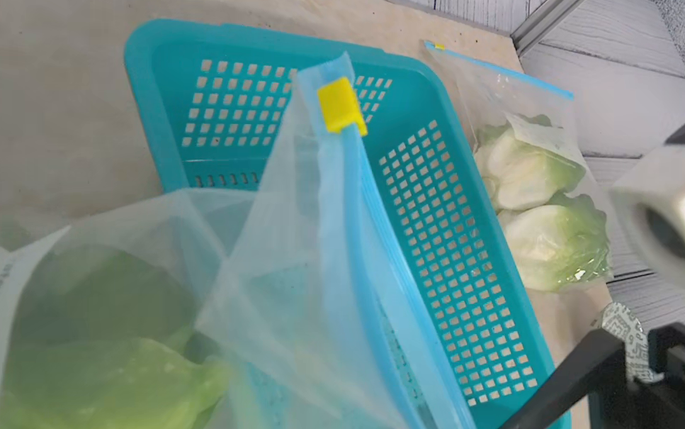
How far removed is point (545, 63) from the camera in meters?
0.748

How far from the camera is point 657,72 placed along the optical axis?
0.620m

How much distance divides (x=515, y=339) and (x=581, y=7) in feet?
1.833

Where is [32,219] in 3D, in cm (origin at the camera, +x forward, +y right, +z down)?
(33.8, -18.0, 0.5)

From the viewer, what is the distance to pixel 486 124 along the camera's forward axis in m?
0.596

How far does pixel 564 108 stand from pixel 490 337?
0.408 metres

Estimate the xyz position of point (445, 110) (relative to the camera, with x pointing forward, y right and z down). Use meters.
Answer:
(0.418, 0.094, -0.085)

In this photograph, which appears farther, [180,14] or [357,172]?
[180,14]

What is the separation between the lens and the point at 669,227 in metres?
0.100

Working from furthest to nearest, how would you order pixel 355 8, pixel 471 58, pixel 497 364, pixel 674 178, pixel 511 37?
pixel 511 37
pixel 471 58
pixel 355 8
pixel 497 364
pixel 674 178

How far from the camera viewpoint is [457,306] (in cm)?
42.4

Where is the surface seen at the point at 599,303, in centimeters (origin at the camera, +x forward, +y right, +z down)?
(60.0, 36.0, 11.6)

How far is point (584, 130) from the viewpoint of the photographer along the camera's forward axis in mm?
712

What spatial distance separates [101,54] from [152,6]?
66 millimetres

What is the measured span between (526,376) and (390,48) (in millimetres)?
387

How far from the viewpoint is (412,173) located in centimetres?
44.7

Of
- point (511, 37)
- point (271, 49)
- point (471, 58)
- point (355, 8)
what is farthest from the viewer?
point (511, 37)

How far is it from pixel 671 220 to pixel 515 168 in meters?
0.426

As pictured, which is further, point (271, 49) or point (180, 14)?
point (180, 14)

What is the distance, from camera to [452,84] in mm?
598

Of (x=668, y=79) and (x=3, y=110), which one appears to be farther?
(x=668, y=79)

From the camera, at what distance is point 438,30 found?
64.2 cm

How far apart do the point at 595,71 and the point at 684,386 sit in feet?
2.189
